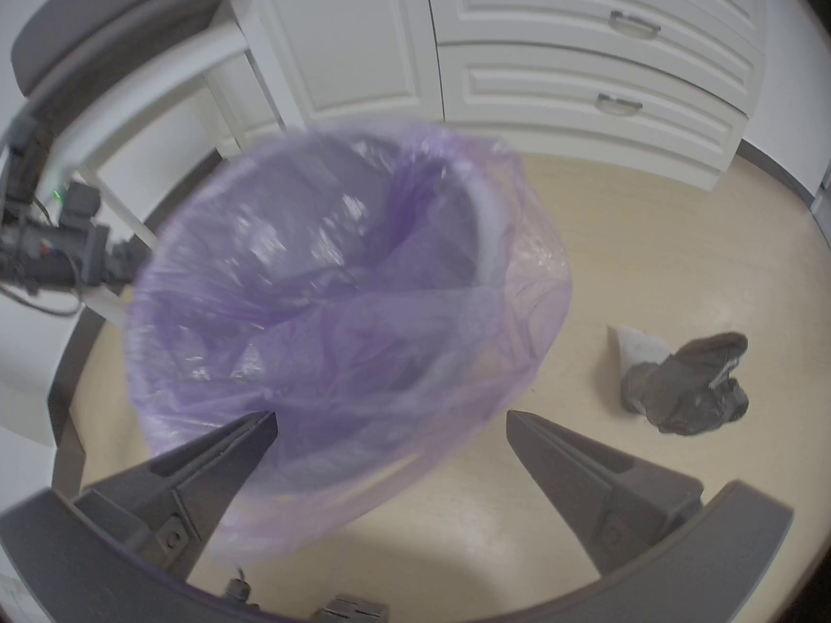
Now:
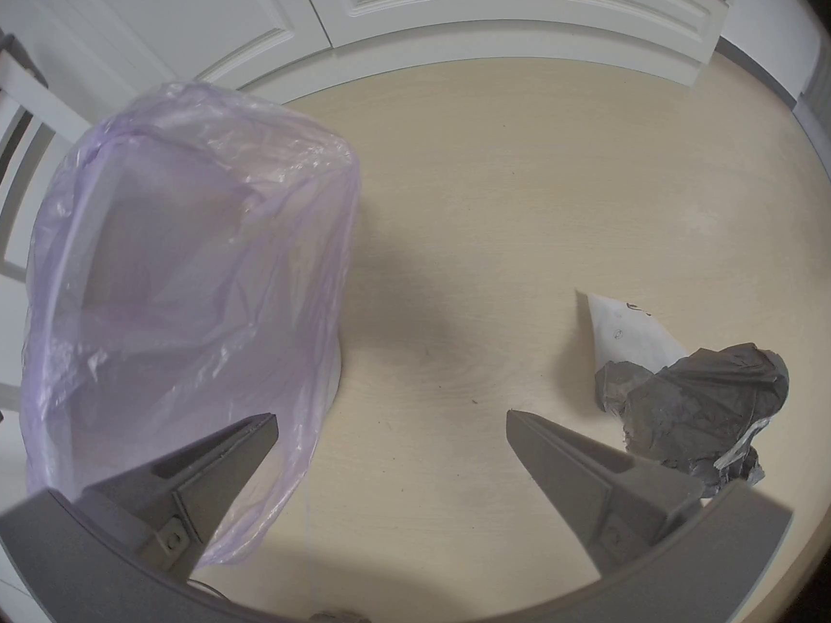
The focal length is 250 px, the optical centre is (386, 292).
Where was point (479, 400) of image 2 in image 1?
[537, 390]
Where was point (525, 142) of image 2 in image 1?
[577, 221]
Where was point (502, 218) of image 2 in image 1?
[559, 269]
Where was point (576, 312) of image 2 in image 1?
[607, 338]
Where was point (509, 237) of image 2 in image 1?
[563, 282]
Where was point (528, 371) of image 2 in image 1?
[573, 374]
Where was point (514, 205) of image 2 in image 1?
[567, 262]
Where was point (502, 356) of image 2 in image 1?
[555, 360]
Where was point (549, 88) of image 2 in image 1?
[598, 185]
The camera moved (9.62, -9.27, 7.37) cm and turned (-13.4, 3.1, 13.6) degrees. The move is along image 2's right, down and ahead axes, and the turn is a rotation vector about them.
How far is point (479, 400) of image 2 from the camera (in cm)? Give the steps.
Match in image 1: (537, 390)
Lens distortion: too large to triangulate
Depth by eye ≈ 21.9 cm
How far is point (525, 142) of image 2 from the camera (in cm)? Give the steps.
Match in image 1: (577, 221)
Lens distortion: too large to triangulate
Depth by eye ≈ 27.7 cm
